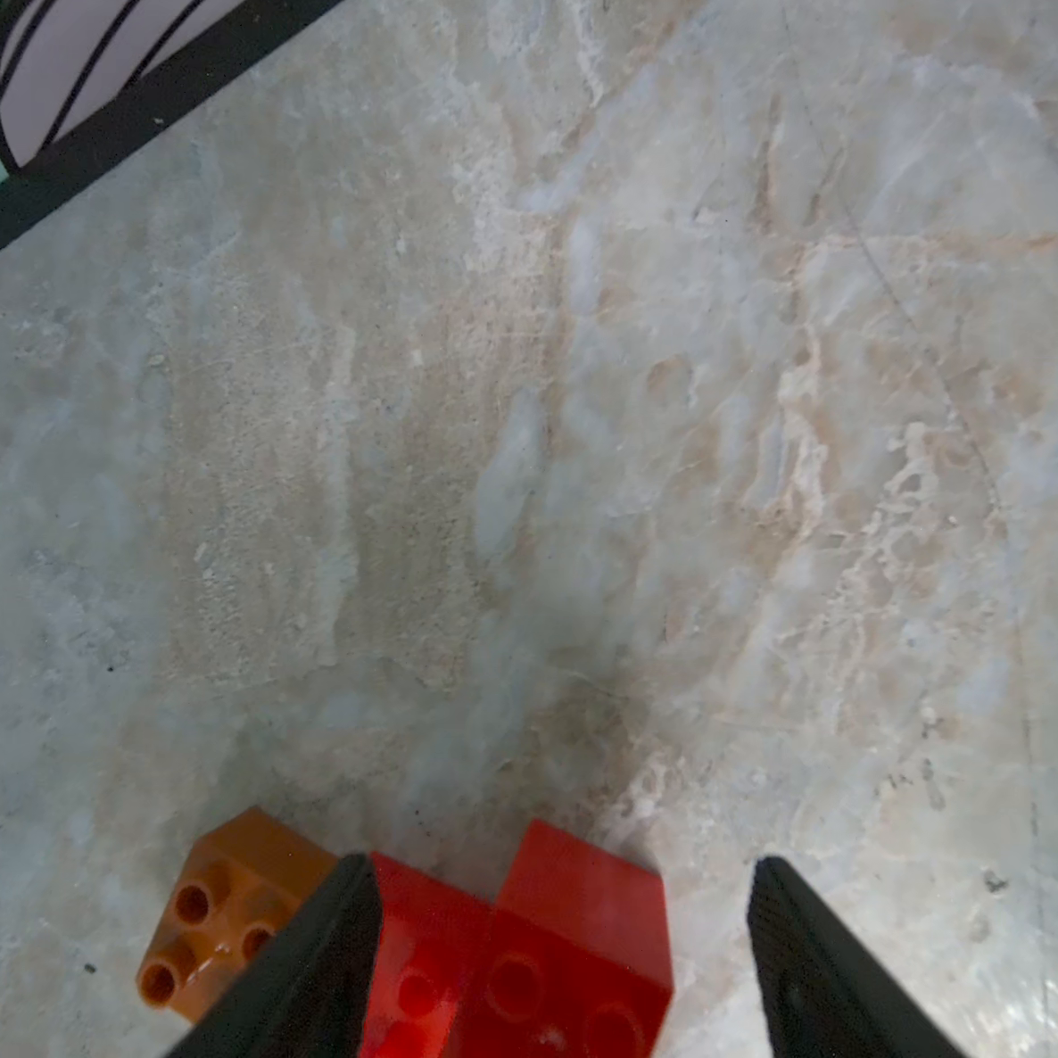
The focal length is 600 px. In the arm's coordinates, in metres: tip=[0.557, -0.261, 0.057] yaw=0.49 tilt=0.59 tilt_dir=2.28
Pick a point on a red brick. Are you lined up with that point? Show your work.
Red brick: at (549, 970)
Going straight down, the gripper lands at: (588, 789)
Offset right in the picture ≈ -0.004 m
Offset up in the picture ≈ -0.017 m
Picture right, in the arm's axes = (cos(yaw), sin(yaw)) = (cos(0.49), sin(0.49)) = (0.882, 0.471)
Picture up, in the arm's axes = (-sin(yaw), cos(yaw)) = (-0.471, 0.882)
Move = offset right × picture right + offset up × picture up = -0.004 × (0.882, 0.471) + (-0.017) × (-0.471, 0.882) = (0.004, -0.017) m
Goal = tip + move = (0.557, -0.261) + (0.004, -0.017) = (0.561, -0.278) m
Length of the move = √(0.004² + (-0.017)²) = 0.017 m
Lined up (within 0.02 m)? 0.017 < 0.02, so yes
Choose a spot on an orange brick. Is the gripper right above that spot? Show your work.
Orange brick: at (217, 913)
Going straight down, the gripper lands at: (588, 789)
Offset right in the picture ≈ -0.076 m
Offset up in the picture ≈ -0.021 m
Picture right, in the arm's axes = (cos(yaw), sin(yaw)) = (cos(0.49), sin(0.49)) = (0.882, 0.471)
Picture up, in the arm's axes = (-sin(yaw), cos(yaw)) = (-0.471, 0.882)
Move = offset right × picture right + offset up × picture up = -0.076 × (0.882, 0.471) + (-0.021) × (-0.471, 0.882) = (-0.057, -0.054) m
Goal = tip + move = (0.557, -0.261) + (-0.057, -0.054) = (0.500, -0.315) m
Length of the move = √((-0.057)² + (-0.054)²) = 0.079 m
Lined up (within 0.02 m)? 0.079 ≥ 0.02, so no
